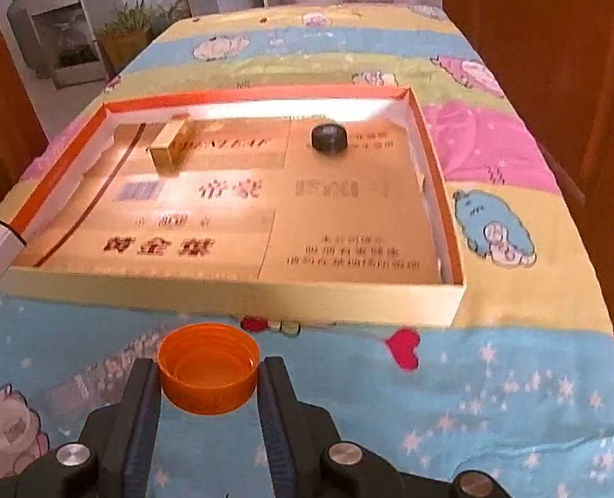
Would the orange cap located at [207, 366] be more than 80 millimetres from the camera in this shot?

Yes.

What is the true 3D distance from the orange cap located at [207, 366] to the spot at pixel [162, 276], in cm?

11.5 centimetres.

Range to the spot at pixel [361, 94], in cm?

37.4 centimetres.

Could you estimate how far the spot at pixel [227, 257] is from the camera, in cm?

26.2 centimetres.

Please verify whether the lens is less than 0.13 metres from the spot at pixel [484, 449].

No.

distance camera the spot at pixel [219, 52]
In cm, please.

55.0 centimetres.

